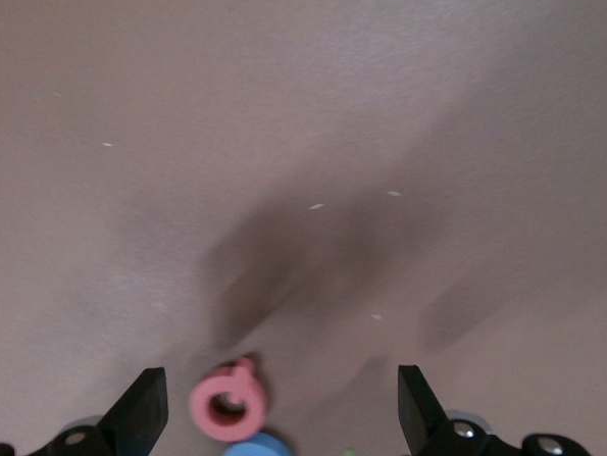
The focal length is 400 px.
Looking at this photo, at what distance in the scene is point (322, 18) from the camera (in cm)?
14.6

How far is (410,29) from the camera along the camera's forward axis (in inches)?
5.69

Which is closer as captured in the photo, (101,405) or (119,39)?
(119,39)

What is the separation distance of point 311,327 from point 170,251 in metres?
0.069

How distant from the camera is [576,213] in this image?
154mm

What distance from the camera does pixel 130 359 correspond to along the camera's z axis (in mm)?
181

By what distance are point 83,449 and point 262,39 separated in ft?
0.467

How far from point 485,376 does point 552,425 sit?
1.57 inches

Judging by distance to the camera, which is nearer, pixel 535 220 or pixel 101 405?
pixel 535 220

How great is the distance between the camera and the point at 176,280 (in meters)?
0.171

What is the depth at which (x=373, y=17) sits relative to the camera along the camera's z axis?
0.145 meters

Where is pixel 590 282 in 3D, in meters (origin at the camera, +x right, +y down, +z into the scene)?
(0.118, 0.022, 0.159)

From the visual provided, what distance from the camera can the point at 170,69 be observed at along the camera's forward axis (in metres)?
0.153

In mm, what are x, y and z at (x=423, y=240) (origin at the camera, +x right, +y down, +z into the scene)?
(49, 5, 160)

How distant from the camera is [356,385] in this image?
0.176m

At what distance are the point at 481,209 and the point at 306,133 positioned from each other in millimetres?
76

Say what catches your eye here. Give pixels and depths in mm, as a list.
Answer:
- red letter (226, 404): 182 mm
